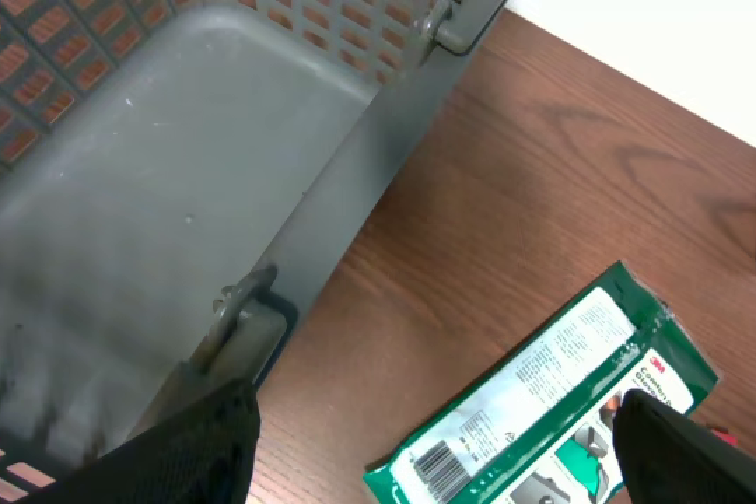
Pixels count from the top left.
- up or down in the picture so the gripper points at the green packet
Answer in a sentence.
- Pointing the TCP at the green packet means moving it in the image down.
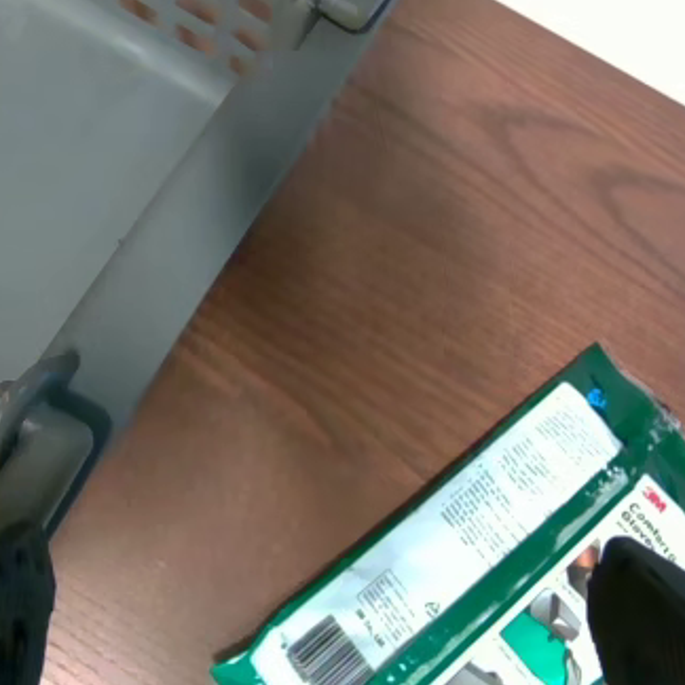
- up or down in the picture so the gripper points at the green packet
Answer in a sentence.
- Pointing the TCP at the green packet means moving it in the image down.
